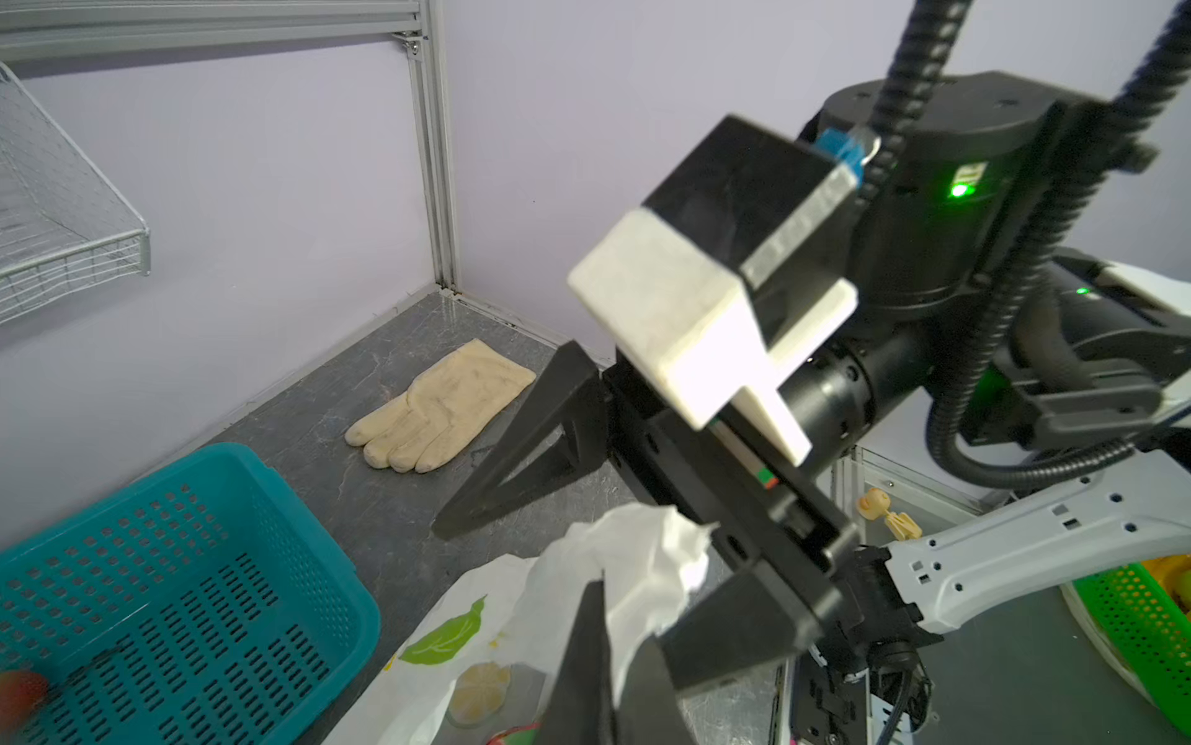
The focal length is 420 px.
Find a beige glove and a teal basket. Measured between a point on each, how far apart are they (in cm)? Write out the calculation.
Beige glove: pixel (436, 417), depth ~ 58.6 cm
Teal basket: pixel (188, 609), depth ~ 39.6 cm
Gap across the image ~ 21.8 cm
Depth gap = 58.6 - 39.6 = 19.0 cm
Distance = sqrt(gap across the image**2 + depth gap**2) = sqrt(21.8**2 + 19.0**2) = 28.9 cm
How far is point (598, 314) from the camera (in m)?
0.08
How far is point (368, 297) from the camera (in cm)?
70.7
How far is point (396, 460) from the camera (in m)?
0.52
